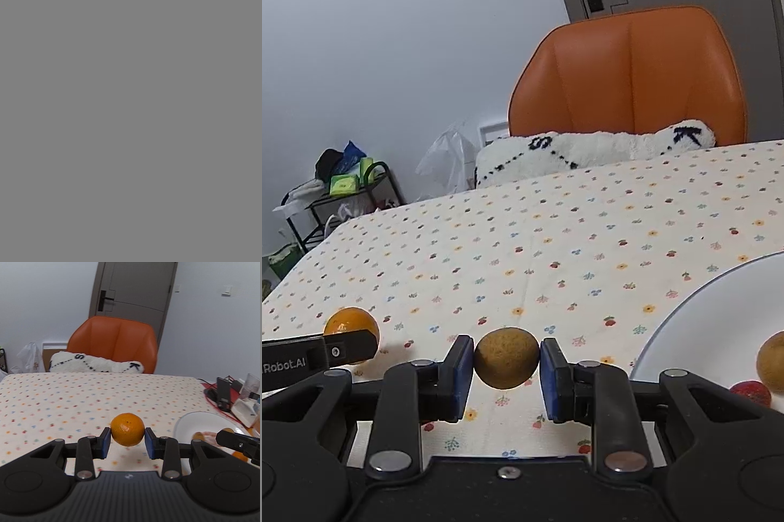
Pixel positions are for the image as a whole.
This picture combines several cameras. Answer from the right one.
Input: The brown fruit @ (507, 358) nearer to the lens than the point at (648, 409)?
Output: no
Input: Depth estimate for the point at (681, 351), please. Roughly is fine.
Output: Around 169 mm.
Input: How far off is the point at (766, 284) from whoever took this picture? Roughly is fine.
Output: 182 mm.
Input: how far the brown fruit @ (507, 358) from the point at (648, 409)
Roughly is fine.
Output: Straight line: 54 mm.
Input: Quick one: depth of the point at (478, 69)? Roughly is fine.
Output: Approximately 1533 mm.
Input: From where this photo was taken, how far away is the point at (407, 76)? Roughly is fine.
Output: Around 1585 mm.
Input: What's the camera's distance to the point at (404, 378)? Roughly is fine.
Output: Approximately 87 mm.
